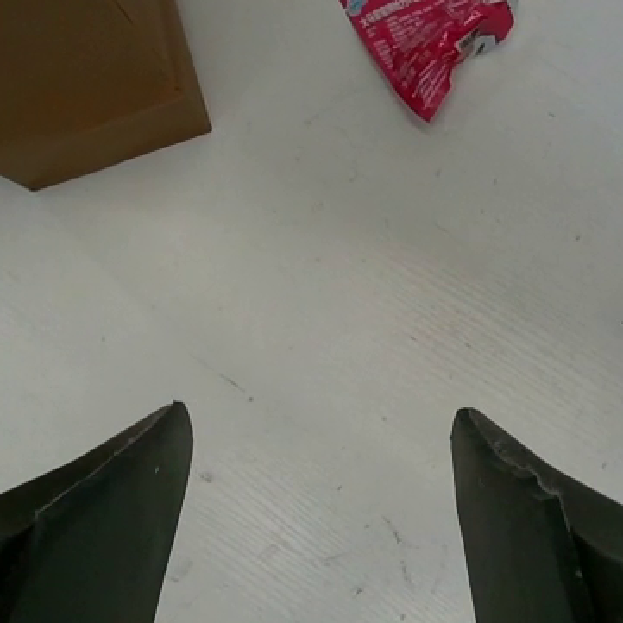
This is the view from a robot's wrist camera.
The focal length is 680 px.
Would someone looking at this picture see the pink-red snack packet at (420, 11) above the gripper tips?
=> yes
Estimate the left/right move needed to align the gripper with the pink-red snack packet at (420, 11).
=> 0.043 m to the right
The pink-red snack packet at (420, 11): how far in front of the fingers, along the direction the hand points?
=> 0.297 m
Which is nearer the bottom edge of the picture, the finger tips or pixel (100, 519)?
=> pixel (100, 519)
